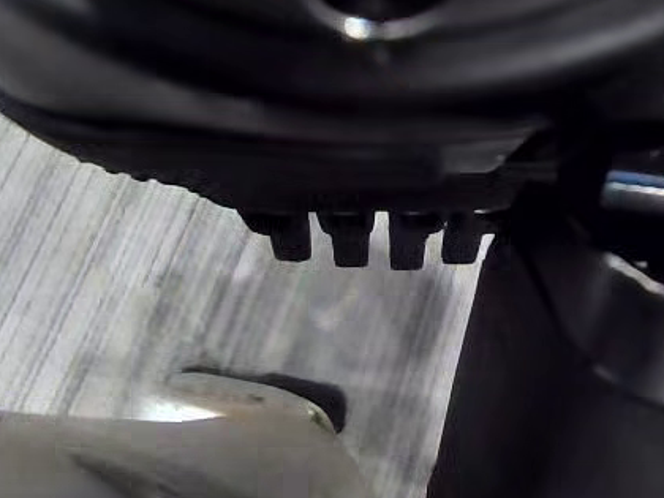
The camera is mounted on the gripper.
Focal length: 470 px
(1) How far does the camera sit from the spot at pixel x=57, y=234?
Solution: The camera is 575 mm from the spot at pixel x=57, y=234.
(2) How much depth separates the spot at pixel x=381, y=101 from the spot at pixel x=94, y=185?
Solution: About 536 mm.
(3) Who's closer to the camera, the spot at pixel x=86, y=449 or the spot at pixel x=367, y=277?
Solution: That would be the spot at pixel x=86, y=449.
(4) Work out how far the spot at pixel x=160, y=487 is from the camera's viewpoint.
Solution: Somewhere near 97 mm.
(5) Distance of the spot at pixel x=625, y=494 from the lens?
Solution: 39 mm from the camera.
